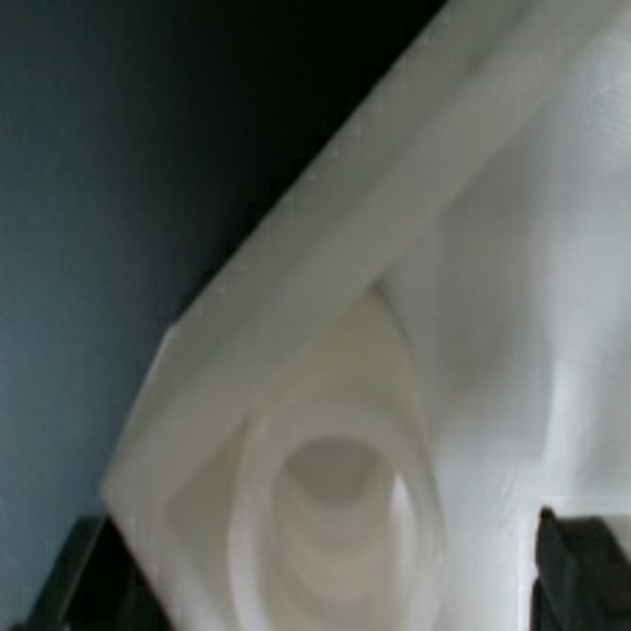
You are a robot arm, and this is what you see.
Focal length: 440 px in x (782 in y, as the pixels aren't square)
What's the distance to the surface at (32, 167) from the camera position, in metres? roughly 0.087 m
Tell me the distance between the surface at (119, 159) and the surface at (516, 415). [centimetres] roughly 8.9 cm
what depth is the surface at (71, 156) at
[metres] roughly 0.087 m
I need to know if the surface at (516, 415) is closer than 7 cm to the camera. nope
